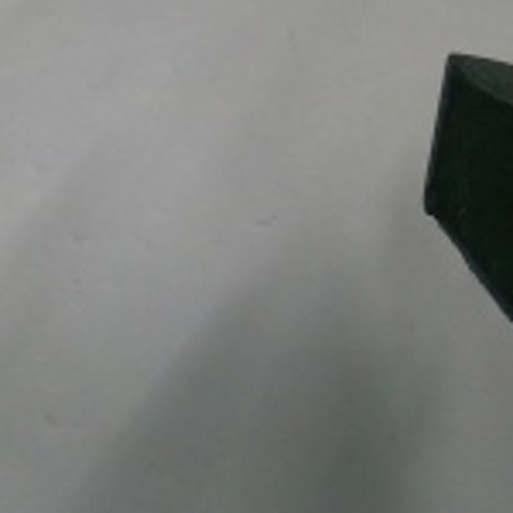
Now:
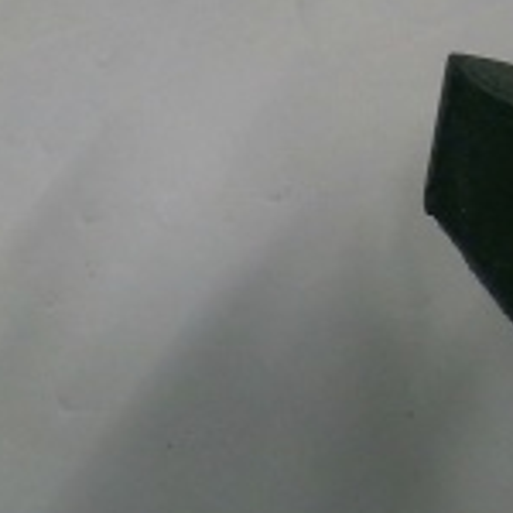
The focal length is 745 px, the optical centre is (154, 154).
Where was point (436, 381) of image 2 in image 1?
[416, 403]
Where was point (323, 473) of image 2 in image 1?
[305, 491]
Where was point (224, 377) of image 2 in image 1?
[209, 396]
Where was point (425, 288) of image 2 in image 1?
[407, 313]
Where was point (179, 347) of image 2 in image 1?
[166, 365]
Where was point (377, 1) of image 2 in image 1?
[365, 34]
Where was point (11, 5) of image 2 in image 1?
[6, 24]
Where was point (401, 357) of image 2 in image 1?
[383, 379]
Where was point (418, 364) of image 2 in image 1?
[399, 386]
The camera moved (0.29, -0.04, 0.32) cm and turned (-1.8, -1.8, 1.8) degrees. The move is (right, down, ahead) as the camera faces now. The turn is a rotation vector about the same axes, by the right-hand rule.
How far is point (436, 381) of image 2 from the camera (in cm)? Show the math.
In image 1: (416, 403)
Lens distortion: small
Without the rotation = (416, 403) rotated by (1.8, 1.8, -1.8) degrees = (447, 371)
Disparity in x = 447 - 436 = 11 px
Pixels from centre = 447 - 154 = 293 px
Depth = (focal length * move right - pixels from centre * move ahead) / disparity = (745 * 0.29 - 293 * 0.32) / 11 = (216.05 - 93.76) / 11 = 122.29 / 11 = 11.1 cm
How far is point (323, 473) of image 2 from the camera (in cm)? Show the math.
In image 1: (305, 491)
Lens distortion: small
Without the rotation = (305, 491) rotated by (1.8, 1.8, -1.8) degrees = (337, 460)
Disparity in x = 337 - 323 = 14 px
Pixels from centre = 337 - 154 = 183 px
Depth = (focal length * move right - pixels from centre * move ahead) / disparity = (745 * 0.29 - 183 * 0.32) / 14 = (216.05 - 58.56) / 14 = 157.49 / 14 = 11.2 cm
